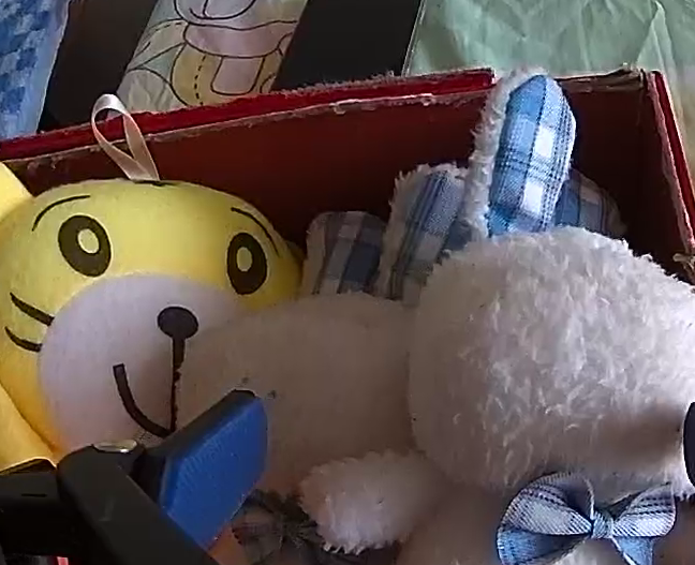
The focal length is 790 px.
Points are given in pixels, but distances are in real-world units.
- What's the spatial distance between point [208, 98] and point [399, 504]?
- 341 mm
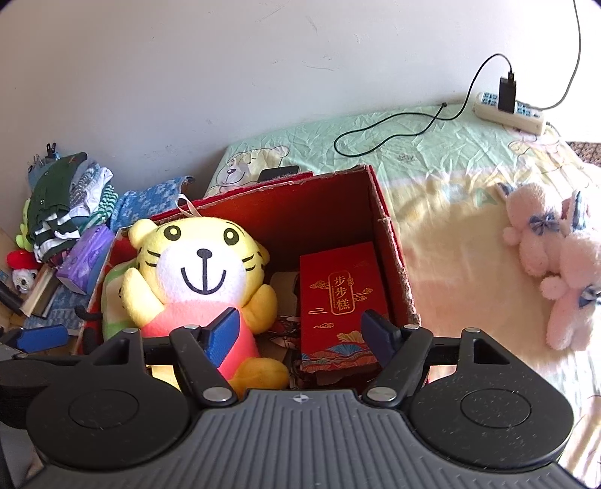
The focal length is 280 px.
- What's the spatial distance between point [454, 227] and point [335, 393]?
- 327 mm
